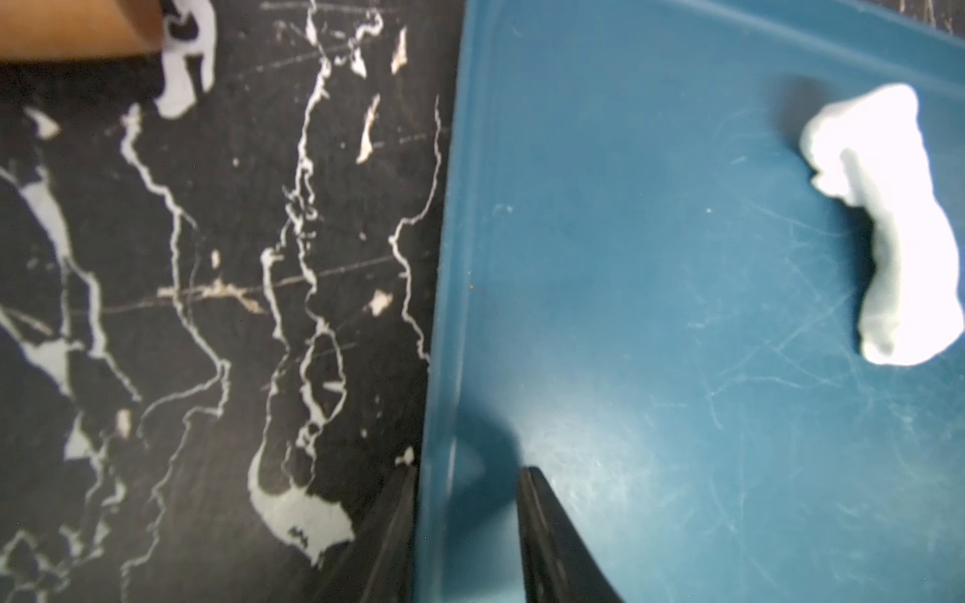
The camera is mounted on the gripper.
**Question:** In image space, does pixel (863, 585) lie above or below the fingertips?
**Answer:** Below.

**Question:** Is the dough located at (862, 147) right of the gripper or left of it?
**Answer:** Right.

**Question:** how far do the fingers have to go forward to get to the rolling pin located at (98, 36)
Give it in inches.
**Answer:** 0.9 in.

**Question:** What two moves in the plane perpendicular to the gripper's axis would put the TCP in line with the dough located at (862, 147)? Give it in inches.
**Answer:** Right: 4.8 in, up: 3.1 in.

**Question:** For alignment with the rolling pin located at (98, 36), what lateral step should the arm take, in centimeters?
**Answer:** Left: 7.7 cm.

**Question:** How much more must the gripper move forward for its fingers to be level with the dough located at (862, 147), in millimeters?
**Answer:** 50 mm.

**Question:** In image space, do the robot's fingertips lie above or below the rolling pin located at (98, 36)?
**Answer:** Below.

